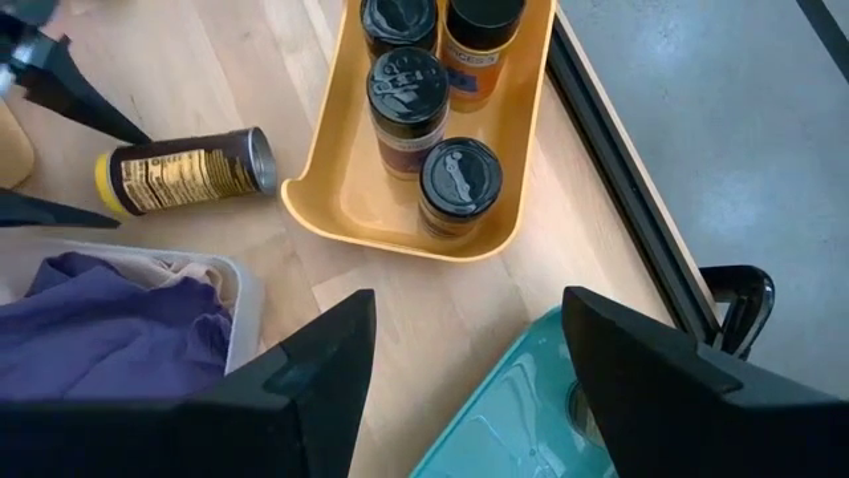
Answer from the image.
**Am I, at my fingertips, closer than 5 inches to the jar at (187, 170)?
A: No B: Yes**
A

